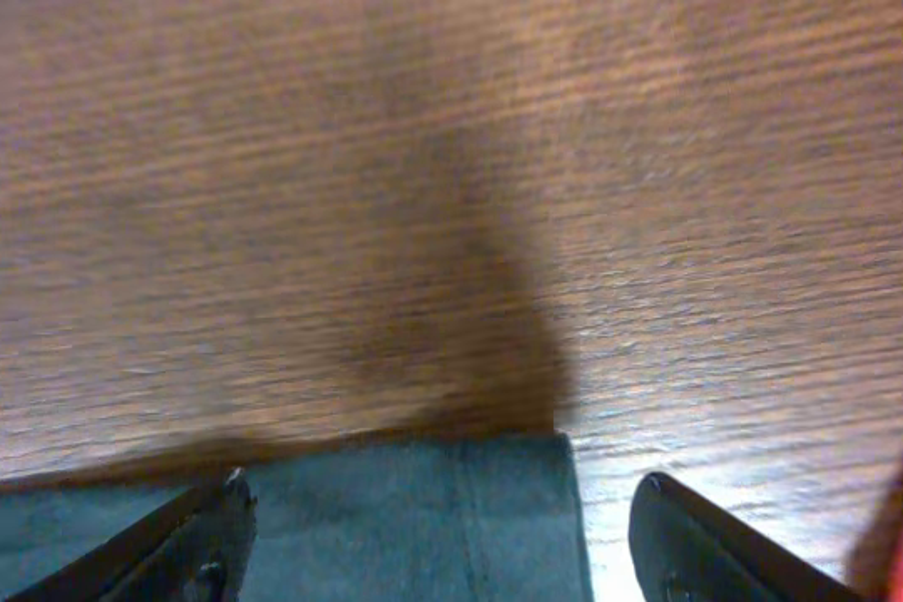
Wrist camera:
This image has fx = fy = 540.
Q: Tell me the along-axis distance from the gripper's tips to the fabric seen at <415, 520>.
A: 11 millimetres
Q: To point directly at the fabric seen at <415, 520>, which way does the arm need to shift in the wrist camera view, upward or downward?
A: down
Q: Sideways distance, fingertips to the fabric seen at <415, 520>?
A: left: 5 millimetres
